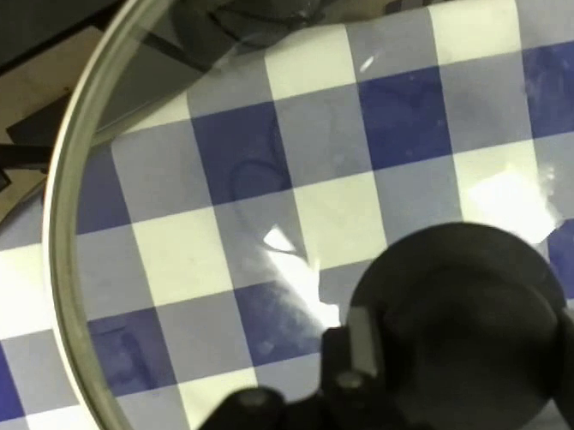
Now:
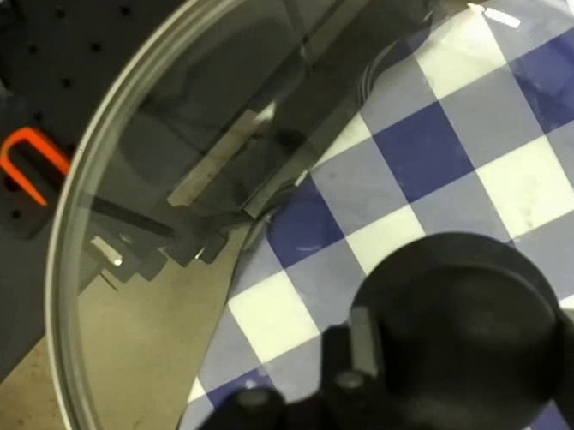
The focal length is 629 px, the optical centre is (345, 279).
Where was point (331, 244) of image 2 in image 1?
[114, 231]
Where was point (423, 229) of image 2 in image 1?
[220, 245]
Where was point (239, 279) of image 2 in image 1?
out of view
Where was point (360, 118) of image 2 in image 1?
[181, 102]
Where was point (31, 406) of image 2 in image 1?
out of view
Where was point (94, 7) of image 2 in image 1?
out of view
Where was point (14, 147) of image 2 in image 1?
out of view
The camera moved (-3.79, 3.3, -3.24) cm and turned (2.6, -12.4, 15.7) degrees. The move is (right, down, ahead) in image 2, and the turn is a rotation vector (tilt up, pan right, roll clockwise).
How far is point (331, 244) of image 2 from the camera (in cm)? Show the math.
Same point in image 1: (114, 231)
Lens distortion: small
Corrected for the turn = (114, 231) rotated by (-2.6, 12.4, -15.7) degrees = (257, 304)
Shift in x = 257 - 331 = -74 px
Pixels from centre = 257 - 345 = -88 px
Depth = (focal length * move right - pixels from centre * move ahead) / shift = (629 * (-3.79) - (-88) * (-3.24)) / (-74) = (-2383.91 - 285.12) / (-74) = -2669.03 / (-74) = 36.1 cm
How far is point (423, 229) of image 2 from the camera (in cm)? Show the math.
Same point in image 1: (220, 245)
Lens distortion: small
Corrected for the turn = (220, 245) rotated by (-2.6, 12.4, -15.7) degrees = (356, 290)
Shift in x = 356 - 423 = -67 px
Pixels from centre = 356 - 345 = 11 px
Depth = (focal length * move right - pixels from centre * move ahead) / shift = (629 * (-3.79) - 11 * (-3.24)) / (-67) = (-2383.91 - (-35.64)) / (-67) = -2348.27 / (-67) = 35.0 cm
